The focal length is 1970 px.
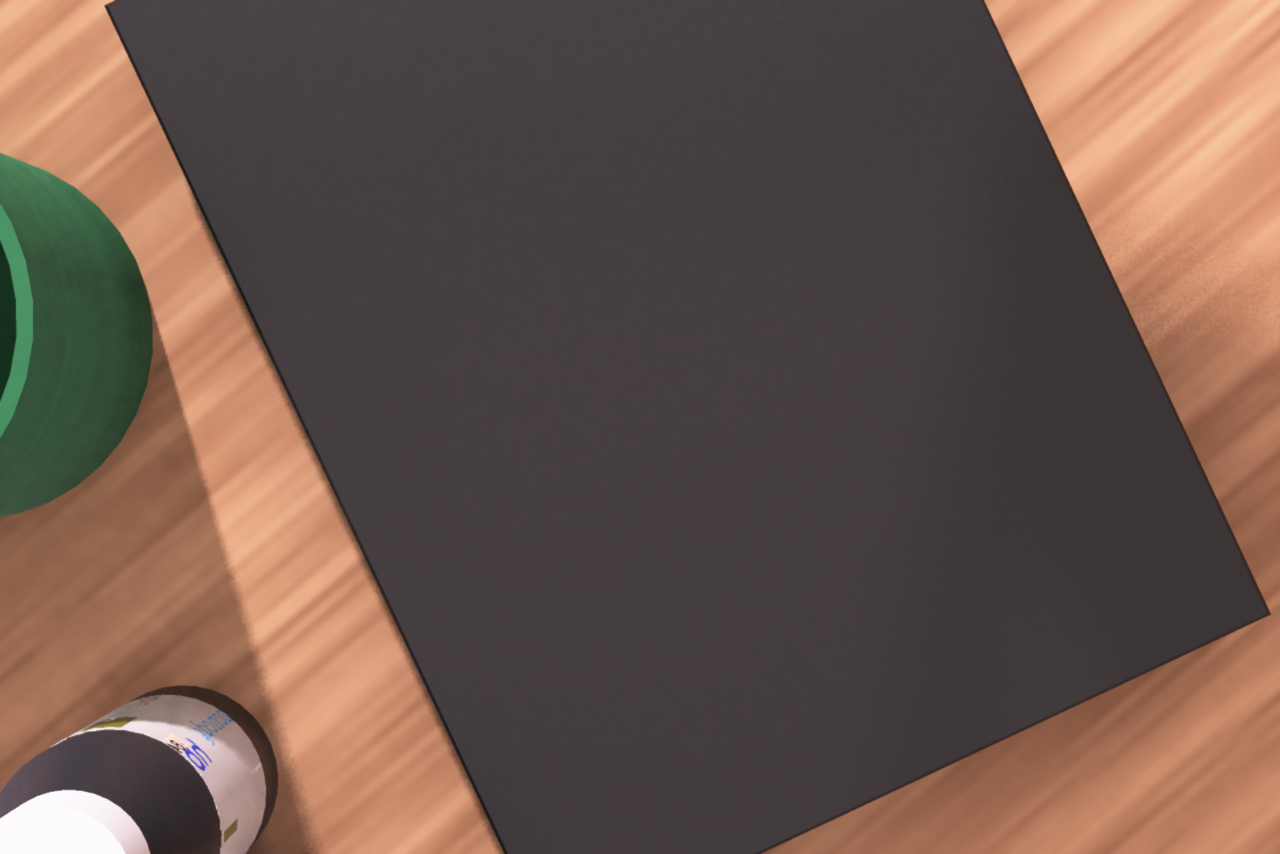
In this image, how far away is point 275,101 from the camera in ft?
1.345

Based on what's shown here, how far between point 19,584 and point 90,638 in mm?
20

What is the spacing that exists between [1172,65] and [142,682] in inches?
10.60

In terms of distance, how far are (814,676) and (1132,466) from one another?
79 millimetres

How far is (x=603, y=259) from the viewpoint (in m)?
0.410

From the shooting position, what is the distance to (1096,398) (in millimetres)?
411

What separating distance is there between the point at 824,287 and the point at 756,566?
0.196ft

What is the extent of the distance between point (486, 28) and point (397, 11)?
0.062ft

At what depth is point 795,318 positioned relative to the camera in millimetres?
410

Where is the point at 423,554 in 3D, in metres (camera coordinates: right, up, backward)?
(-0.045, -0.027, -0.411)

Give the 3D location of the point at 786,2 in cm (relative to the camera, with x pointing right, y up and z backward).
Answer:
(3.0, 8.8, -41.0)

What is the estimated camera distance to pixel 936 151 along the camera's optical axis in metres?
0.410

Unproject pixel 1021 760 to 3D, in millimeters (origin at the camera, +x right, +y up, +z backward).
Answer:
(86, -75, -442)

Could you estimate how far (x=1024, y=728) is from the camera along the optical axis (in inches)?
16.21

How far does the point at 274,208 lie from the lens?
410mm

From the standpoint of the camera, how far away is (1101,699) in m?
0.442

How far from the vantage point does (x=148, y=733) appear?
0.383 m

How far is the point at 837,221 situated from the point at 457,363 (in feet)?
0.277
